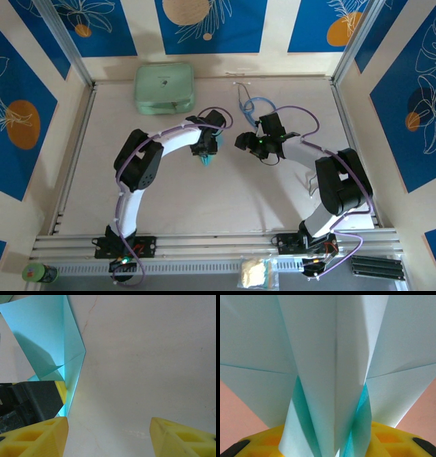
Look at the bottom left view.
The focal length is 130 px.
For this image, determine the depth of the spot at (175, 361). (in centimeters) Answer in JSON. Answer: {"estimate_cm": 11.2}
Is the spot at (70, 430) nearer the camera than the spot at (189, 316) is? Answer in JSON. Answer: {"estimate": false}
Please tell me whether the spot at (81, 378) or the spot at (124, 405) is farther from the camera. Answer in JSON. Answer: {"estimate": "spot at (81, 378)"}
